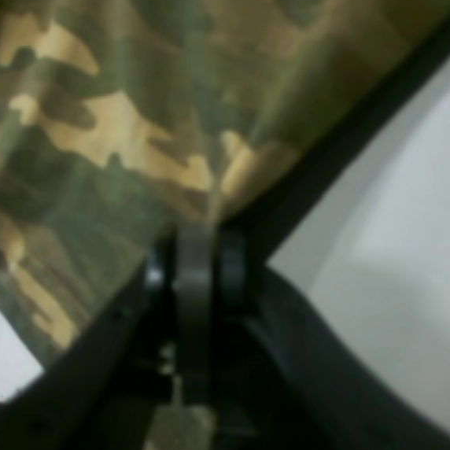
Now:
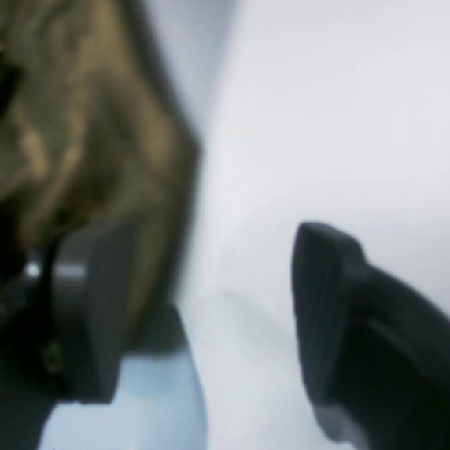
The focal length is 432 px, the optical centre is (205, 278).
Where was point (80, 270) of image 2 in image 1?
moved
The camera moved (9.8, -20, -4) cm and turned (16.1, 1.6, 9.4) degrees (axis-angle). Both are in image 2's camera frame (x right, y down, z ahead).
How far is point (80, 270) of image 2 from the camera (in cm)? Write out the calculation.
In image 1: it moved, so can't triangulate
Depth by eye ≈ 8.2 cm
